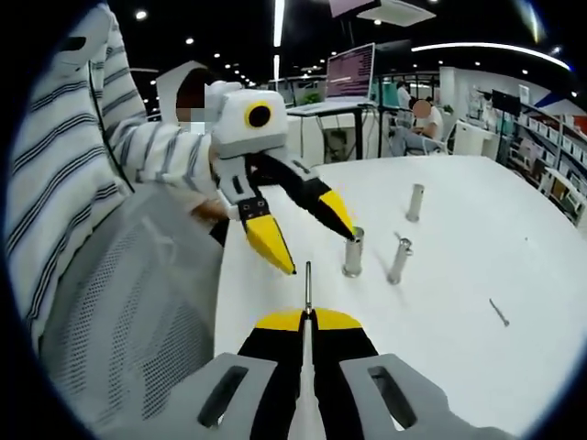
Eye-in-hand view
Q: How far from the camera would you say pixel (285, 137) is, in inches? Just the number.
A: 7.6
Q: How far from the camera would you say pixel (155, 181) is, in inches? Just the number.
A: 9.2
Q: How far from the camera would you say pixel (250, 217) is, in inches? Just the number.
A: 5.5
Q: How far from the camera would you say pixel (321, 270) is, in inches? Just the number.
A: 9.7
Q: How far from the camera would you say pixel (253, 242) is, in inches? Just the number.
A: 5.5
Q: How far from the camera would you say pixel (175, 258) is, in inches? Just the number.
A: 8.6
